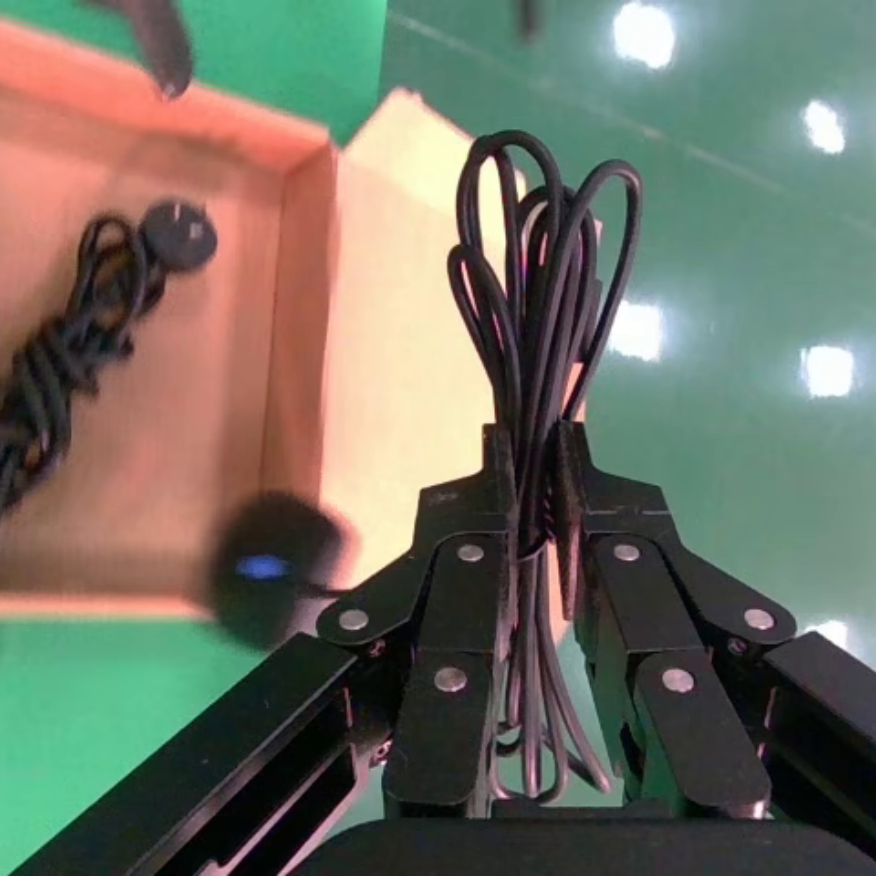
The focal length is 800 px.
Give your best guess for how wide the black mouse is. Use meters. Roughly is fine. Digits only.
=> 0.06
How far away from the viewer does the black mouse sit in meters? Roughly is fine. Digits only.
=> 0.43
